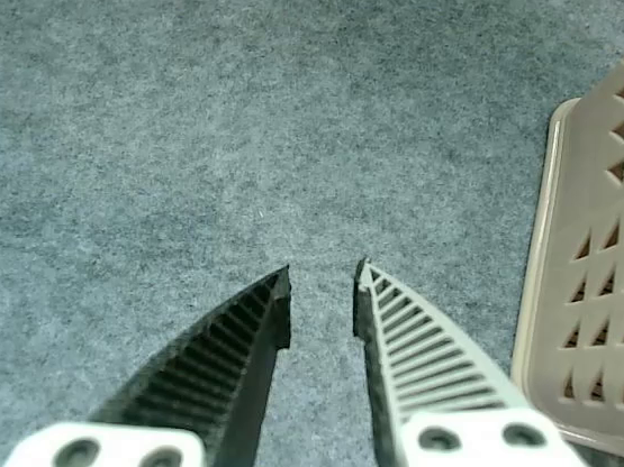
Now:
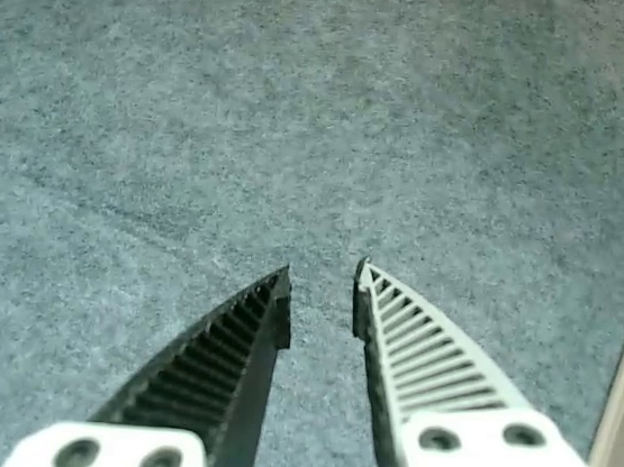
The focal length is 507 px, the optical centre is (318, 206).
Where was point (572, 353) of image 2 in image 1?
[480, 245]
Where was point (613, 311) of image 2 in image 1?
[515, 193]
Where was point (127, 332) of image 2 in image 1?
[0, 344]
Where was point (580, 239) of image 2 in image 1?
[469, 128]
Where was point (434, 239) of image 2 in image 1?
[315, 166]
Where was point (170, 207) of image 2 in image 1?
[20, 203]
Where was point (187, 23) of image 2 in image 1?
[1, 4]
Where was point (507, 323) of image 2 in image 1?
[407, 233]
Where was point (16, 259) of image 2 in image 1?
out of view
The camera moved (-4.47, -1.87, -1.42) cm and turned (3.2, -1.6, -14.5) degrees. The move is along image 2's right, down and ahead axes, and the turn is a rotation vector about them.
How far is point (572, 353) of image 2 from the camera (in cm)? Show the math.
Same point in image 1: (480, 245)
Lens distortion: small
Without the rotation = (480, 245) rotated by (-3.2, 1.6, 14.5) degrees = (478, 316)
Shift in x = 478 - 572 = -94 px
Pixels from centre = 478 - 318 = 160 px
Depth = (focal length · move right - pixels from centre · move ahead) / shift = (507 · (-4.47) - 160 · (-1.42)) / (-94) = (-2266.29 - (-227.2)) / (-94) = -2039.09 / (-94) = 21.7 cm
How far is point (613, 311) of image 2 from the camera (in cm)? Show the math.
Same point in image 1: (515, 193)
Lens distortion: small
Without the rotation = (515, 193) rotated by (-3.2, 1.6, 14.5) degrees = (525, 273)
Shift in x = 525 - 613 = -88 px
Pixels from centre = 525 - 318 = 207 px
Depth = (focal length · move right - pixels from centre · move ahead) / shift = (507 · (-4.47) - 207 · (-1.42)) / (-88) = (-2266.29 - (-293.94)) / (-88) = -1972.35 / (-88) = 22.4 cm
